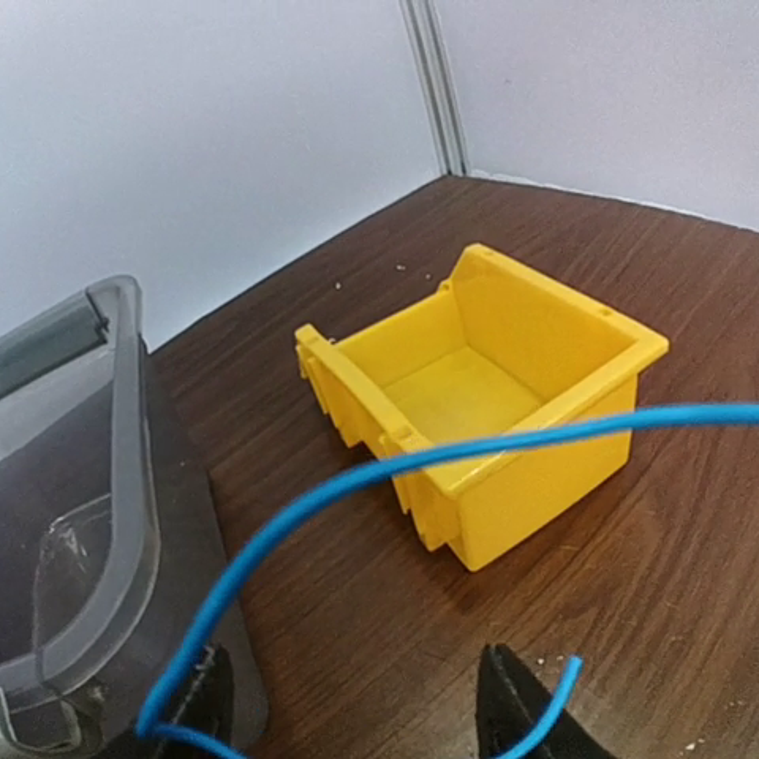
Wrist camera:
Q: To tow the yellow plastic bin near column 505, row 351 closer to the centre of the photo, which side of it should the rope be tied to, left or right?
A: left
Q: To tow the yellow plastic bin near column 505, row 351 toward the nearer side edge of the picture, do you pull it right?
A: yes
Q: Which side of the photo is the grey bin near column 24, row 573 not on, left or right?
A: right
